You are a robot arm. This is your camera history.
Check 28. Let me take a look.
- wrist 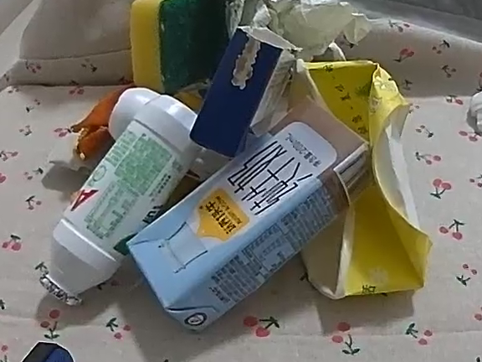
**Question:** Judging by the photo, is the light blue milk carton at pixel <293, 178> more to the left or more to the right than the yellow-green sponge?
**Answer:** Right.

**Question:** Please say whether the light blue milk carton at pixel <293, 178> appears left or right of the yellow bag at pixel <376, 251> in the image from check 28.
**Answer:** Left.

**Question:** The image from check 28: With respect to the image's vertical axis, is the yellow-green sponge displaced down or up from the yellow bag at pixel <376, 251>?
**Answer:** Up.

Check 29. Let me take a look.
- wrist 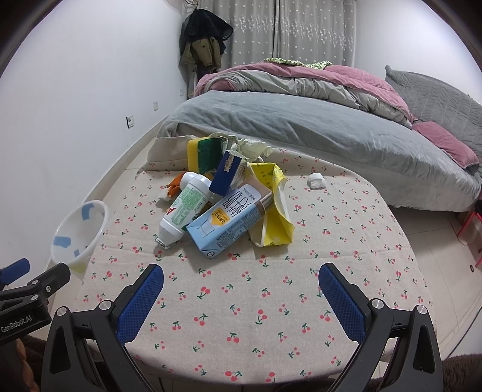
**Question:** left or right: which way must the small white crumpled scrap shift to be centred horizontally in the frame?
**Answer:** Left.

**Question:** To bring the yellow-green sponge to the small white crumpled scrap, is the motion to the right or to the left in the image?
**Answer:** Right.

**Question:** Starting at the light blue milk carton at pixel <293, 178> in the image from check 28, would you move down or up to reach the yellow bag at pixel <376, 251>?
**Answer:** Down.

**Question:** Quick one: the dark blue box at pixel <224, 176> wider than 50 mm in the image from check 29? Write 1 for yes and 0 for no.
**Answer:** 0

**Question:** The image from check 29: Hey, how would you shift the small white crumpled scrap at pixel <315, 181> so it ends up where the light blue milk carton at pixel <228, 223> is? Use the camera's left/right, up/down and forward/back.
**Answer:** Left: 171 mm, then down: 78 mm, then back: 131 mm.

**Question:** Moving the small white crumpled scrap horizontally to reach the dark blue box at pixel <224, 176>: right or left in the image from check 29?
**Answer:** Left.

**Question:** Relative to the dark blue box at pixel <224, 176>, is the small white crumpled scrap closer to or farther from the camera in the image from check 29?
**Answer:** Farther.

